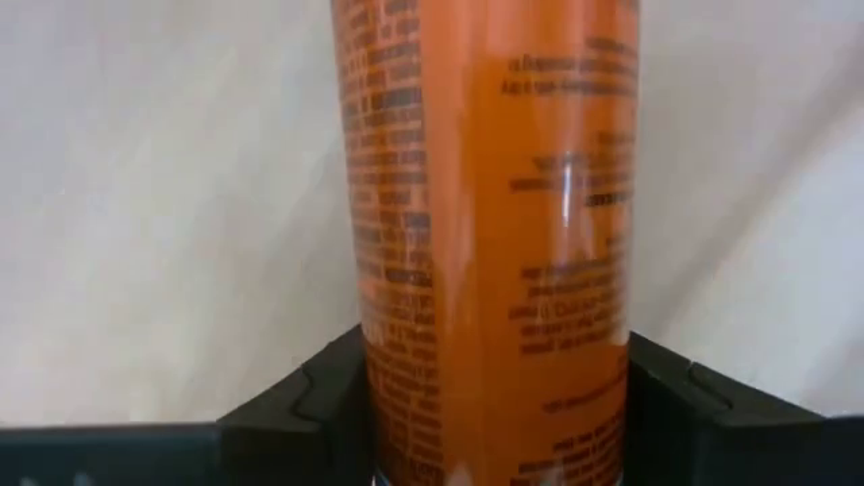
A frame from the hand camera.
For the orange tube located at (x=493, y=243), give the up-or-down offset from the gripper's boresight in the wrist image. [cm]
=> 3.5 up
